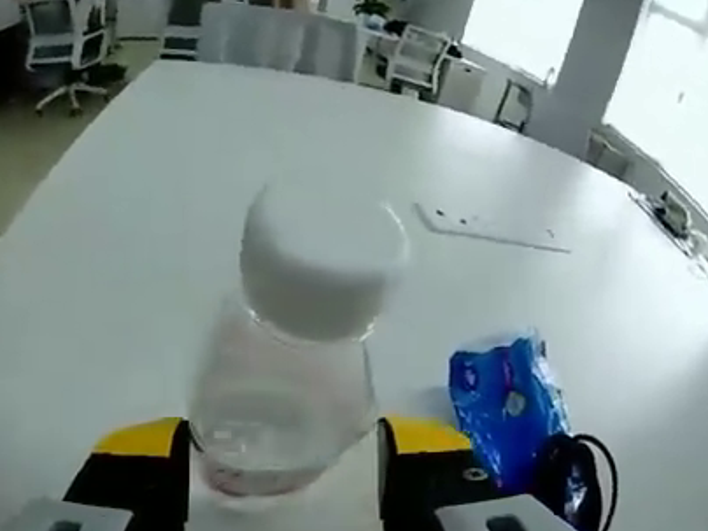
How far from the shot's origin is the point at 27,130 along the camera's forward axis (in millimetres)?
1586

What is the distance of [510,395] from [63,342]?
1.010 ft

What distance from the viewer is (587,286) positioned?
0.467 m

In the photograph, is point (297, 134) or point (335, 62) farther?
point (335, 62)

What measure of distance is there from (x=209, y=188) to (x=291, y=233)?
1.119 feet

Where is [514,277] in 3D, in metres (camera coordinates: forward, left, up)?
(0.412, -0.192, -0.015)

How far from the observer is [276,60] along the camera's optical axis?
856 mm

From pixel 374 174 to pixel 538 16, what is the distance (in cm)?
371.1

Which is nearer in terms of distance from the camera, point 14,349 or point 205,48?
point 14,349

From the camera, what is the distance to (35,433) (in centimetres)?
13.8

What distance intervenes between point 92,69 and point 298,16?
239.2 cm

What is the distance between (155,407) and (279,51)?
931 mm

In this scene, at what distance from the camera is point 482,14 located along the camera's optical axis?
3422 millimetres

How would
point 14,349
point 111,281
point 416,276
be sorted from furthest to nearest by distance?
point 416,276, point 111,281, point 14,349

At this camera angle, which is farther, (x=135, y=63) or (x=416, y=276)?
(x=135, y=63)

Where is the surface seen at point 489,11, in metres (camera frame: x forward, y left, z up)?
(3.304, -1.707, 2.826)

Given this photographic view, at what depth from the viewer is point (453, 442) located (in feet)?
0.297

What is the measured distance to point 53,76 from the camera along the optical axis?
180.5 cm

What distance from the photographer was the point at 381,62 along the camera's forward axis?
10.146 feet

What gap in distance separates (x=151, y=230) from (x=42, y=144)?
215.2 cm

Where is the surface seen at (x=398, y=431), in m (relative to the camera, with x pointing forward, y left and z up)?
(0.096, -0.014, -0.046)

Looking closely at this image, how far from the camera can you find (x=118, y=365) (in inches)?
7.63

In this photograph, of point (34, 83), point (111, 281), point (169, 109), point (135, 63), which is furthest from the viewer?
point (135, 63)
